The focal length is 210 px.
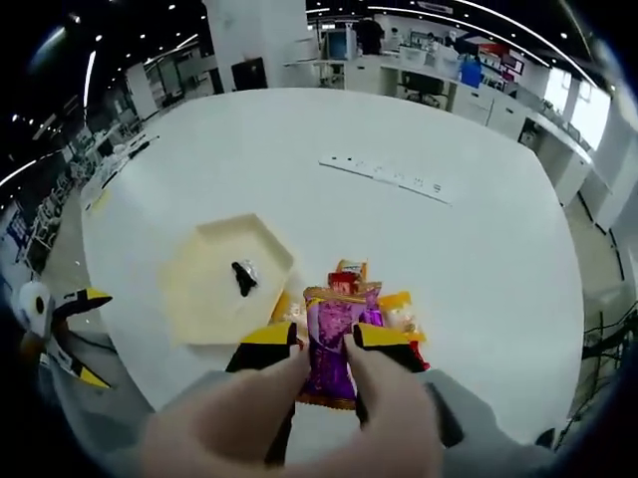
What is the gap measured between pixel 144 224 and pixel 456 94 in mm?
2279

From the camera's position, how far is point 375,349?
8.4 centimetres

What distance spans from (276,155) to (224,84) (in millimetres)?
2911

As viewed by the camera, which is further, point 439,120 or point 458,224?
point 439,120

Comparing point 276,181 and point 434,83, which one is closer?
point 276,181

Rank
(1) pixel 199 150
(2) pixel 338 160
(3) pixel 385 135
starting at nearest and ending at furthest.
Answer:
(2) pixel 338 160, (3) pixel 385 135, (1) pixel 199 150

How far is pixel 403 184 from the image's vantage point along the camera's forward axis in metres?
0.384

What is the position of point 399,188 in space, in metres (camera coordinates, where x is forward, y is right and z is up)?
(0.376, 0.143, 0.088)

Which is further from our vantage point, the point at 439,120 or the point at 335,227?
the point at 439,120

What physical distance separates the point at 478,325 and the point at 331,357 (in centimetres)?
24.1

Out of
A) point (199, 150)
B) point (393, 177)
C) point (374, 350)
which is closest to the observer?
point (374, 350)

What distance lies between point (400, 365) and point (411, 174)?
1.329 ft

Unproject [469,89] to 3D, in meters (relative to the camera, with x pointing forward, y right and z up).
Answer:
(1.205, 1.300, 1.310)

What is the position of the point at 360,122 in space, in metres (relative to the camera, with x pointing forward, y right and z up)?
(0.562, 0.109, 0.335)

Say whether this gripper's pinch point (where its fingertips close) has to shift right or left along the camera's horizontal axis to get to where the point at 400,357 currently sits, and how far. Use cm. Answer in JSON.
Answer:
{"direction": "right", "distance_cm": 2.1}

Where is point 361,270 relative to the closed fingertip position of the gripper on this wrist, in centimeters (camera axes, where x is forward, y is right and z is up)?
(14.8, 3.9, 0.9)

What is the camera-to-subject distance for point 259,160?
46.7 cm

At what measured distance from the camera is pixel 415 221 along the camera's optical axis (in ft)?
1.079

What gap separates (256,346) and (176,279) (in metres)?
0.276

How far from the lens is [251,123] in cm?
62.2

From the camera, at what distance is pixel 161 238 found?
1.129ft

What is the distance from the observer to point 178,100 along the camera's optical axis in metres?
3.850

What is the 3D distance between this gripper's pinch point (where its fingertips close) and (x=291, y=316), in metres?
0.124

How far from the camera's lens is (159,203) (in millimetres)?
414

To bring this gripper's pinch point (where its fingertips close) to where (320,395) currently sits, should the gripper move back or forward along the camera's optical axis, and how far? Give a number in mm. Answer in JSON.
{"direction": "back", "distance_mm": 27}

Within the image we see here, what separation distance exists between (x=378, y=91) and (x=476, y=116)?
40.18 inches

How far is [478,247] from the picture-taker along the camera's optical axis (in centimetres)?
28.7
